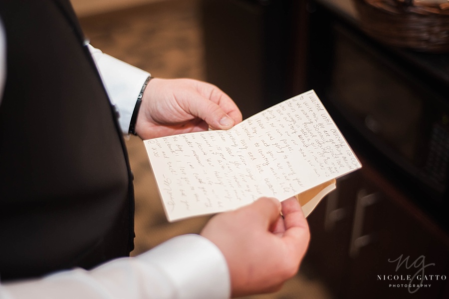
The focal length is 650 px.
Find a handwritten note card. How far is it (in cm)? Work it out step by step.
Position in the image: (250, 159)
Opposite edges: (157, 183), (342, 137)
Size in pixels = sqrt((342 - 157)**2 + (183 - 137)**2) = 191 px
Actual size ~ 18.0 cm
Depth = focal length * actual size / size in pixels = 650 * 18.0 / 191 = 61.3 cm
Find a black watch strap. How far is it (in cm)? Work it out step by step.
Position in the image: (137, 108)
Opposite edges: (129, 133), (149, 76)
Size in pixels = sqrt((149 - 129)**2 + (133 - 76)**2) = 60 px
Actual size ~ 6.6 cm
Depth = focal length * actual size / size in pixels = 650 * 6.6 / 60 = 71.5 cm
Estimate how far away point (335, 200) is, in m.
0.896
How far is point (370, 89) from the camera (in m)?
0.826
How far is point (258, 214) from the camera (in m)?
0.542
